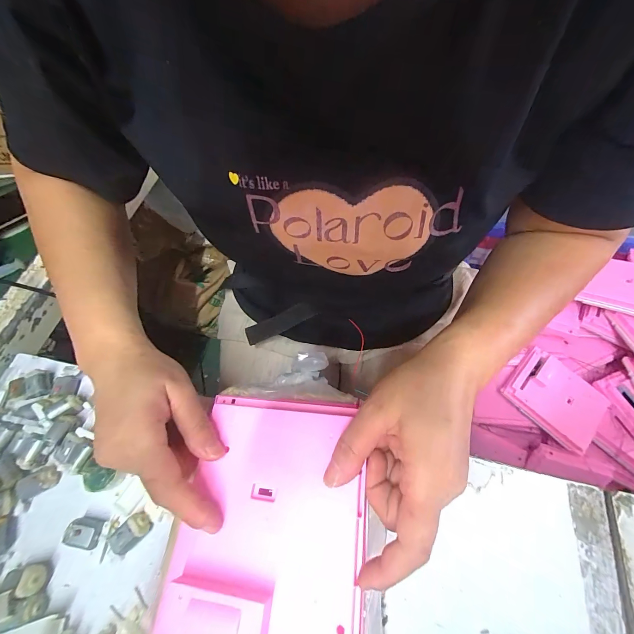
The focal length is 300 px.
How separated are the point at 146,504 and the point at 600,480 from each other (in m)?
0.72

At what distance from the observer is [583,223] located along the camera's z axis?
23.0 cm

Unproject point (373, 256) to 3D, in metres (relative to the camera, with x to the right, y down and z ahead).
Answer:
(0.041, -0.044, 0.217)

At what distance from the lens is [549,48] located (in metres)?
0.13

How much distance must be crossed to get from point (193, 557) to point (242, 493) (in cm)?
4.6

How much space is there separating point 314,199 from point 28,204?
291 millimetres

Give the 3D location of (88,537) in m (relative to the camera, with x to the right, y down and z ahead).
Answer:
(-0.190, 0.183, 0.250)

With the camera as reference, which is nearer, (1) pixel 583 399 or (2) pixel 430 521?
(2) pixel 430 521

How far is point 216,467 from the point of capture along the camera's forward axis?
0.22 metres

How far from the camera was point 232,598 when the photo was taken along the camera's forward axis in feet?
0.61

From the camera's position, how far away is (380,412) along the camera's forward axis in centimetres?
19.6

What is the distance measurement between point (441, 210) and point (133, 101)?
8.54 inches

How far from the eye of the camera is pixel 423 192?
182 mm

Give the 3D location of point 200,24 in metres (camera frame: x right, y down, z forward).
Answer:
(-0.056, -0.140, 0.144)

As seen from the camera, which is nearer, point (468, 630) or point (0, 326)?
point (468, 630)

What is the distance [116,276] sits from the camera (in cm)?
27.0

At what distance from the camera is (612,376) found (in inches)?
22.95

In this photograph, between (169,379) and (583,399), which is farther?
(583,399)

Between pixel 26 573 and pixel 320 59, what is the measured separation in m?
0.41

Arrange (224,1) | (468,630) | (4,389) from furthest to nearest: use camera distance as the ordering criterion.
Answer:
(4,389)
(468,630)
(224,1)

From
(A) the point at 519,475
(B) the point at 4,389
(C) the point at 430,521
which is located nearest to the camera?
(C) the point at 430,521

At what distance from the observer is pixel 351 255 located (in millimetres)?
216

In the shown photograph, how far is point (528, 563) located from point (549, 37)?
329mm
